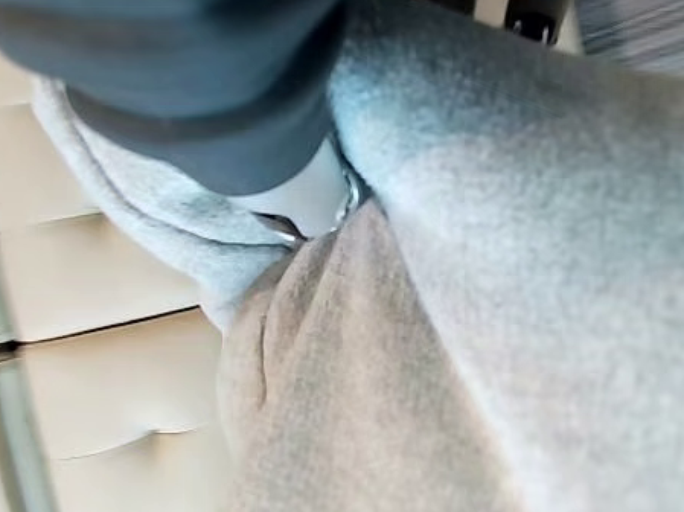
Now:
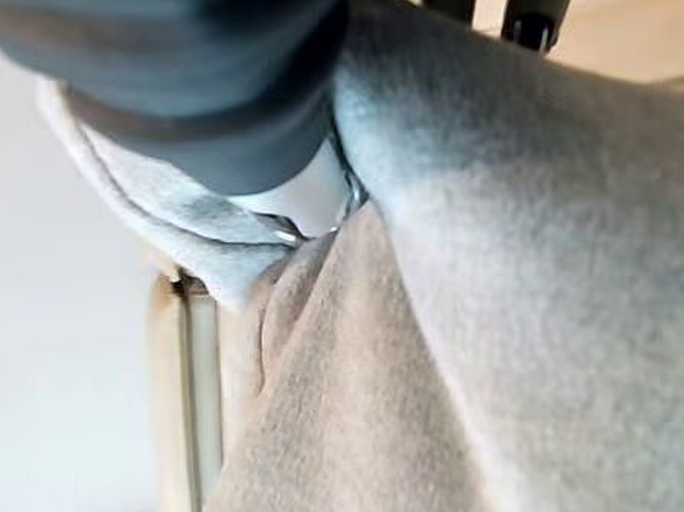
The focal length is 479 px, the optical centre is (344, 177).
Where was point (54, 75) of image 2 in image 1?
on the gripper
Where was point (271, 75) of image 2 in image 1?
on the gripper
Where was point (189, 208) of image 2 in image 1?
moved
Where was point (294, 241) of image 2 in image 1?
moved
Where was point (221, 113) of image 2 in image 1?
on the gripper
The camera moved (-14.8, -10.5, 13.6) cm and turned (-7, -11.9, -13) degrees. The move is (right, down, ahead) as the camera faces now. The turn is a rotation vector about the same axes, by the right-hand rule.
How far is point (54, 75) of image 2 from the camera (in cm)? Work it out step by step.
Match in image 1: it moves with the camera, so can't triangulate
Depth ~ 6.1 cm
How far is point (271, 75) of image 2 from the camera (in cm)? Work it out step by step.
Match in image 1: it moves with the camera, so can't triangulate
Depth ~ 6.8 cm
